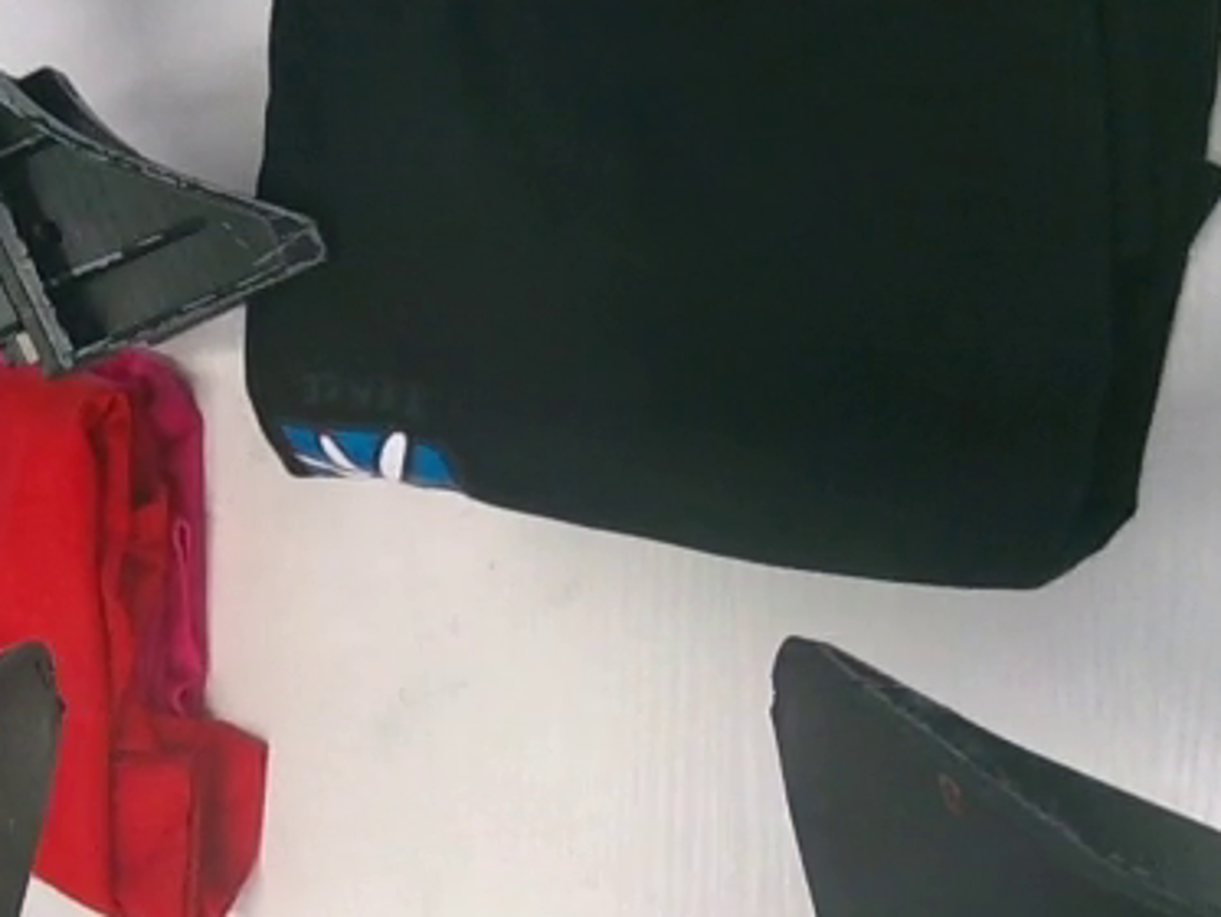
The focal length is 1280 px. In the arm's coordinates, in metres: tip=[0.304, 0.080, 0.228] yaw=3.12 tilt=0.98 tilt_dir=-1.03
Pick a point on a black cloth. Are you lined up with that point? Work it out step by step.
Black cloth: pixel (744, 70)
Spot straight below the gripper: (919, 534)
Offset right in the image ≈ -0.041 m
Offset up in the image ≈ 0.108 m
Image right, in the arm's axes = (cos(yaw), sin(yaw)) = (cos(3.12), sin(3.12)) = (-1.000, 0.022)
Image up, in the arm's axes = (-sin(yaw), cos(yaw)) = (-0.022, -1.000)
Move = offset right × image right + offset up × image up = -0.041 × (-1.000, 0.022) + 0.108 × (-0.022, -1.000) = (0.039, -0.109) m
New position = tip + move = (0.304, 0.080) + (0.039, -0.109) = (0.343, -0.029) m
Distance to move = √(0.039² + (-0.109)²) = 0.116 m
Lined up (within 0.02 m)? 0.116 ≥ 0.02, so no
